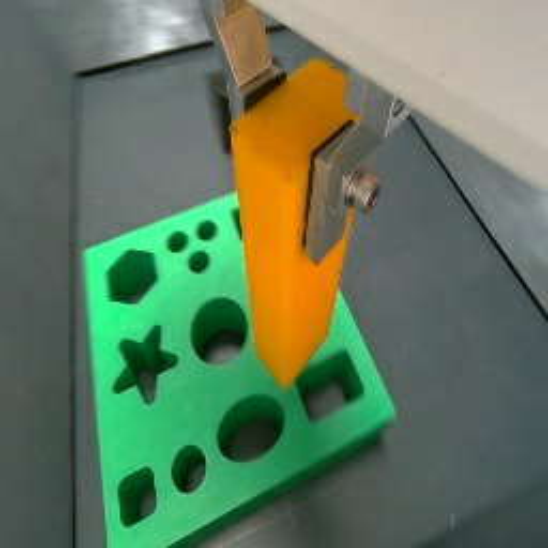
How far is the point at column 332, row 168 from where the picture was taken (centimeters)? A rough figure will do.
around 11 centimeters
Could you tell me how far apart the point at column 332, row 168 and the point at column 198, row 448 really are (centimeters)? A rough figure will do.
around 22 centimeters
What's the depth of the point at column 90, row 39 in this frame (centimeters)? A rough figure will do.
around 56 centimeters
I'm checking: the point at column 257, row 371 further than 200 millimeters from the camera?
yes
